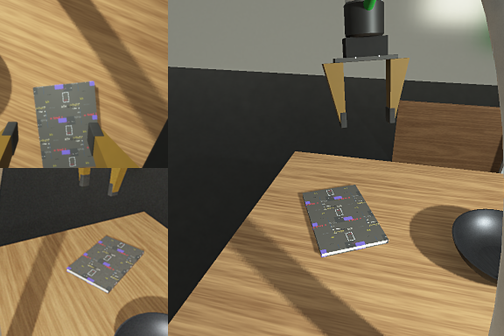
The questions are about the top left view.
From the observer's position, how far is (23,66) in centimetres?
41.2

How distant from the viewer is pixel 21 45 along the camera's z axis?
0.41m

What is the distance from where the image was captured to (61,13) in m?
0.41

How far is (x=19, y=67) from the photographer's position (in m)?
0.41
